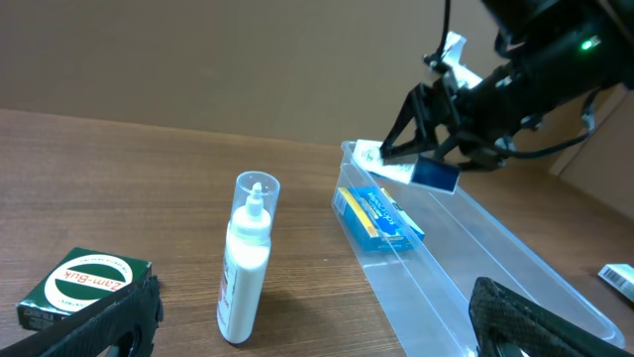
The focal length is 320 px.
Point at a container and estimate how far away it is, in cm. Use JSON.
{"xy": [421, 279], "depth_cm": 27.1}
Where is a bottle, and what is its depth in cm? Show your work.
Location: (248, 246)
Endpoints: (225, 254), (267, 261)
Apparent size = sqrt((267 - 225)^2 + (261 - 254)^2) = 43 px
Physical size ≈ 2.9 cm
Depth = focal length * physical size / apparent size = 320 * 2.9 / 43 = 21.6 cm
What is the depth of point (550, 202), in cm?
73.2
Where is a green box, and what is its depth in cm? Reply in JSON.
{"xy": [91, 273], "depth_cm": 25.3}
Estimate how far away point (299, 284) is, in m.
0.33
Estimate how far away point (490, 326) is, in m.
0.09
